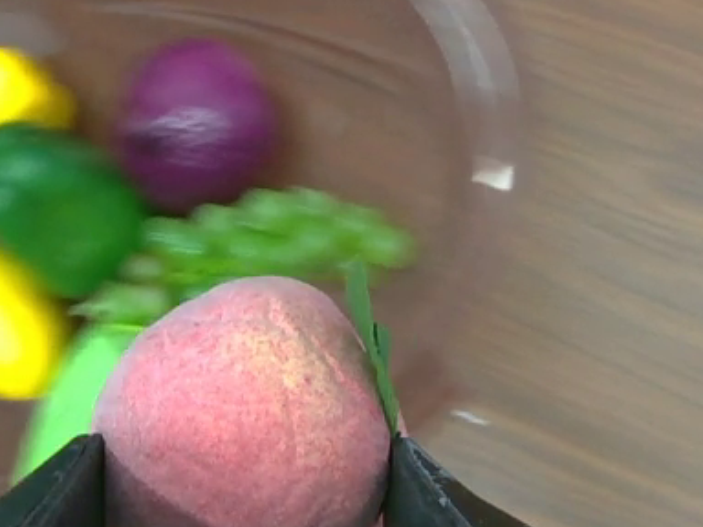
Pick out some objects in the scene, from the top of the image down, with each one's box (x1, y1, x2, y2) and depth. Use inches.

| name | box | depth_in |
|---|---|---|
| purple toy onion | [115, 38, 278, 214] | 12.5 |
| bright green toy vegetable | [15, 326, 139, 481] | 14.5 |

